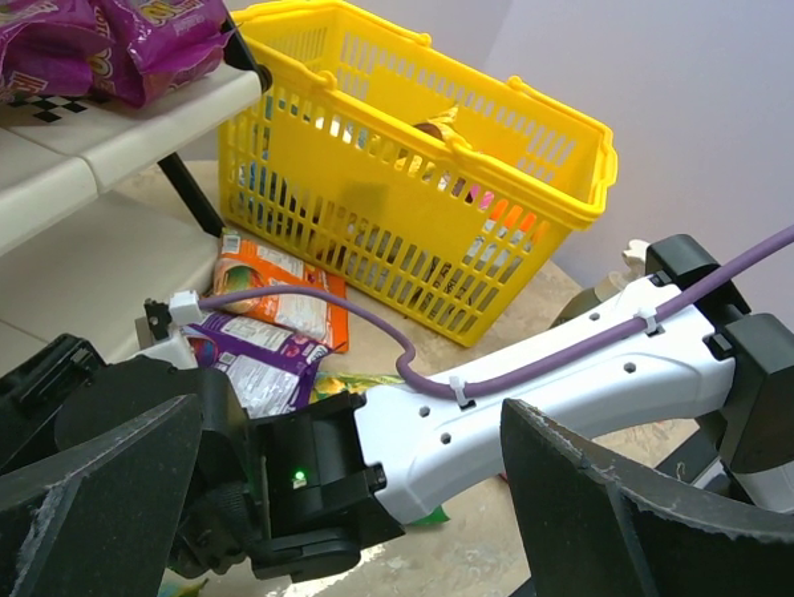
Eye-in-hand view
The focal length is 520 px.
<question>Sideways distance, fingertips to the magenta candy bag located at (170, 40)? [cm] Say it as you would aloud.</question>
<answer>Thirteen centimetres left</answer>
<question>How far does the TCP still need to travel forward to reach the level of the magenta candy bag located at (170, 40)? [cm] Say it as you would aloud.</question>
<answer>Thirty centimetres</answer>
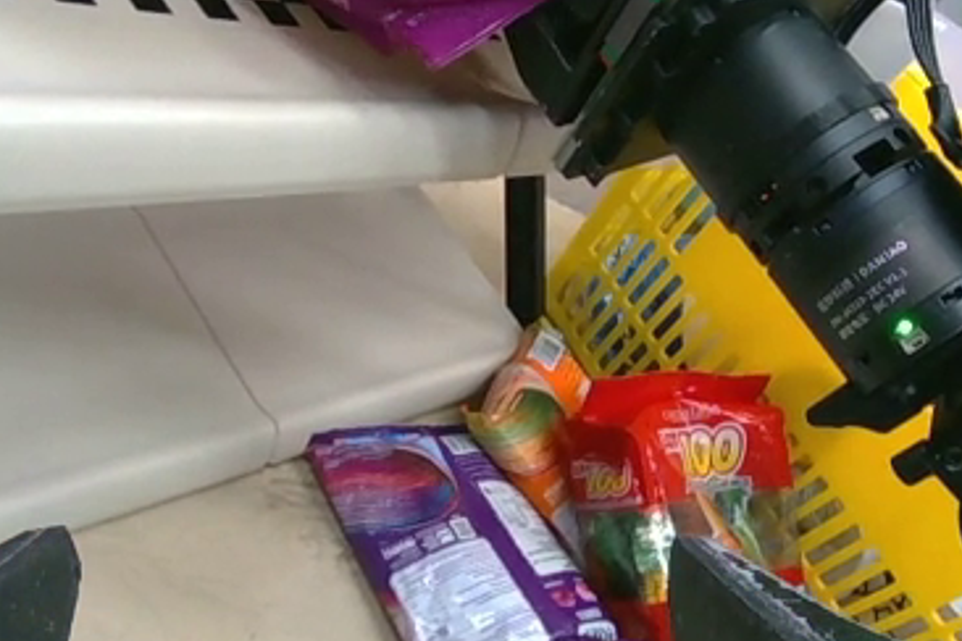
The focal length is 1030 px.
<question>Sideways distance, fingertips to the purple bag located at (492, 610)? [cm] Say it as you would aloud.</question>
<answer>Four centimetres right</answer>
<question>How far does the TCP still need to travel forward to reach the level of the purple bag located at (492, 610)? [cm] Say it as you would aloud.</question>
<answer>Seventeen centimetres</answer>
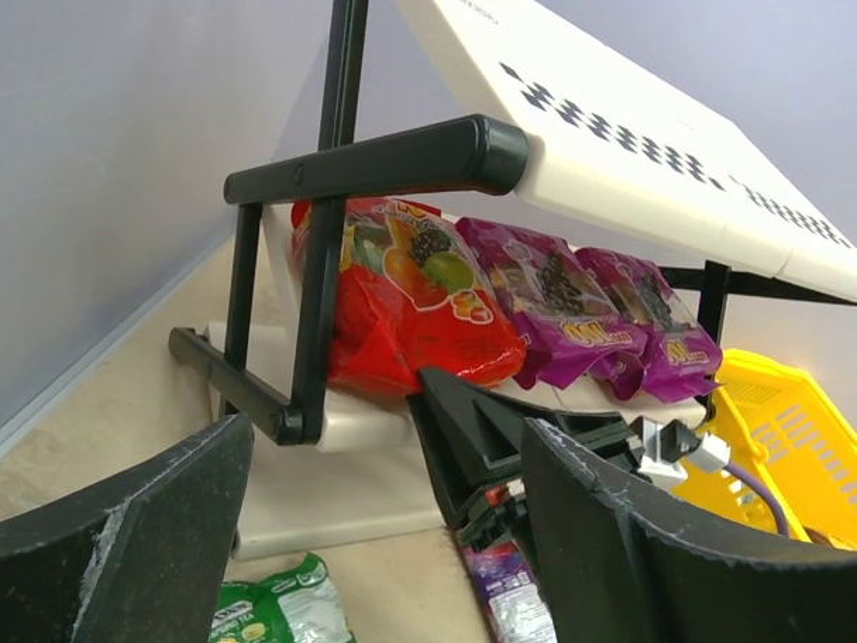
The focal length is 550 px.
<question>Sideways distance, fingertips to the green bag located at (279, 626)? [cm] Say it as you would aloud.</question>
<answer>Ten centimetres left</answer>
<question>How far does the TCP still need to travel forward to reach the level of the magenta candy bag located at (677, 363)? [cm] Say it as you would aloud.</question>
<answer>Twenty-four centimetres</answer>
